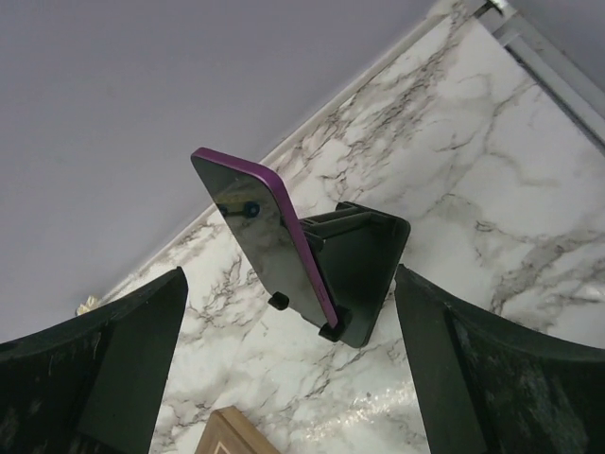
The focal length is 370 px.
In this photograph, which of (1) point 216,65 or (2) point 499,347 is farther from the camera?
(1) point 216,65

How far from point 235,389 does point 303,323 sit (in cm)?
10.9

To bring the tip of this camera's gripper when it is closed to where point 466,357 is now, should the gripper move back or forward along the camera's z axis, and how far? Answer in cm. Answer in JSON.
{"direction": "back", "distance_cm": 6.5}

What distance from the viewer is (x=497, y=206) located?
0.888 feet

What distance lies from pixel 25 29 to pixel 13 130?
9.2cm

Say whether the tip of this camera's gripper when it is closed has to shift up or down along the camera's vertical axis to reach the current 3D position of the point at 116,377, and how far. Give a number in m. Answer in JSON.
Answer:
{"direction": "down", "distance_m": 0.018}

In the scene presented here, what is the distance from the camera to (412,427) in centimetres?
27.6

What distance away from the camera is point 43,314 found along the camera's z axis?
0.559 metres

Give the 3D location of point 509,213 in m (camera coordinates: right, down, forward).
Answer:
(0.147, -0.011, 0.265)

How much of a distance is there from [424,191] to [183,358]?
0.330 meters

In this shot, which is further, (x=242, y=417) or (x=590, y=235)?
(x=242, y=417)

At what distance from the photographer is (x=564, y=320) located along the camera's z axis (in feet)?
0.771

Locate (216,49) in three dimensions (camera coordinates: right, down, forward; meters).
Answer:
(-0.073, -0.146, 0.301)

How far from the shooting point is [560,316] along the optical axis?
0.776 ft

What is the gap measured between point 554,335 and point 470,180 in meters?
0.122

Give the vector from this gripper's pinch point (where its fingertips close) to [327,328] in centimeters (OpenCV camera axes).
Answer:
(2.2, 5.2, 11.8)

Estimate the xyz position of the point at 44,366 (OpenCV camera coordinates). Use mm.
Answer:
(-48, 26, 68)

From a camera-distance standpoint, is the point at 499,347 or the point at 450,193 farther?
the point at 450,193

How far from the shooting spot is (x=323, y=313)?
25.2cm

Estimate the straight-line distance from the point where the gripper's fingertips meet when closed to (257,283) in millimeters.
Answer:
248

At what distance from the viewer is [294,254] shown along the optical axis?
211 mm

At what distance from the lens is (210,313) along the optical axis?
1.392 ft

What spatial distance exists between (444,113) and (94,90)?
0.285 metres

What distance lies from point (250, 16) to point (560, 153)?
0.249 metres

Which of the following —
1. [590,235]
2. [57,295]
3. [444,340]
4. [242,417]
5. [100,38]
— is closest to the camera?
[444,340]

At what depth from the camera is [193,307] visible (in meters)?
0.442

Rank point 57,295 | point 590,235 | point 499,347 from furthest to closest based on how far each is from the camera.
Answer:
point 57,295 → point 590,235 → point 499,347
